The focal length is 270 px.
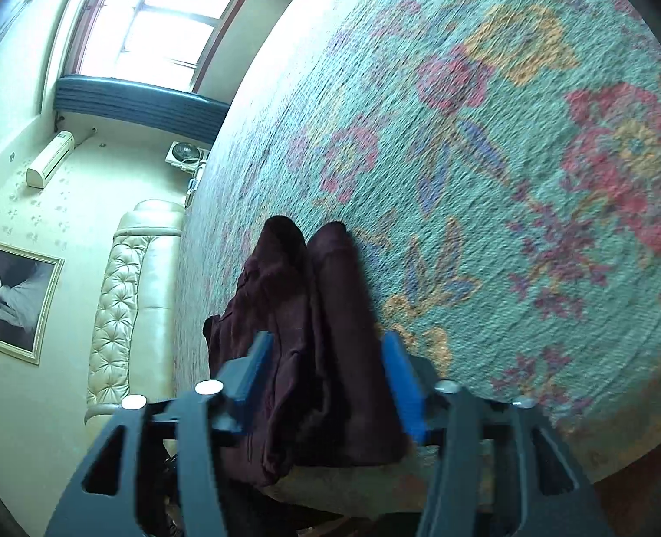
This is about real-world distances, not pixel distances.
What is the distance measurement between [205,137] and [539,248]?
11.272 ft

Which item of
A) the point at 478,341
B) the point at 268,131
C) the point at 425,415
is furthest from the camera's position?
the point at 268,131

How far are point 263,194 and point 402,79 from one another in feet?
0.832

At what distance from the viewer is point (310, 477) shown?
0.178 m

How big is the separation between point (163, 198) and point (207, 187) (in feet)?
5.350

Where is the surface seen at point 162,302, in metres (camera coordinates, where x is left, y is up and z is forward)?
(1.039, -0.204, 1.427)

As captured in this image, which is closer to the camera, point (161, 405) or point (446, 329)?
point (161, 405)

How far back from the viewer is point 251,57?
2.199 m

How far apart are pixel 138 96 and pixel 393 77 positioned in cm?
335.3

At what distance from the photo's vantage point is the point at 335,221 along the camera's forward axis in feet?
0.674

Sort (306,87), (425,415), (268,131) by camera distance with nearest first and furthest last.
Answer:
(425,415) < (306,87) < (268,131)

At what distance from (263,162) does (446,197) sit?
1.170 feet

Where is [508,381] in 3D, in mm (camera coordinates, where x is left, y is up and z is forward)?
(-73, -46, 85)

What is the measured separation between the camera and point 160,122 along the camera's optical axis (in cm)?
233.2

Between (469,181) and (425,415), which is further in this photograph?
(469,181)

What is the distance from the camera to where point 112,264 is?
57.05 inches

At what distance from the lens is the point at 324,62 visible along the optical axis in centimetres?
28.9

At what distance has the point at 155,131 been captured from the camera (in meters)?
2.409

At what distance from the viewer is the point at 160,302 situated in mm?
1415

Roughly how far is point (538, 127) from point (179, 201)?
2.770 meters

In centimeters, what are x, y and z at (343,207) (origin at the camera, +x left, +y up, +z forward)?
(-1.0, 4.6, 19.9)

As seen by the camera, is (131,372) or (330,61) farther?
(131,372)

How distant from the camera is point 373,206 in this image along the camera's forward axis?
17.3 centimetres
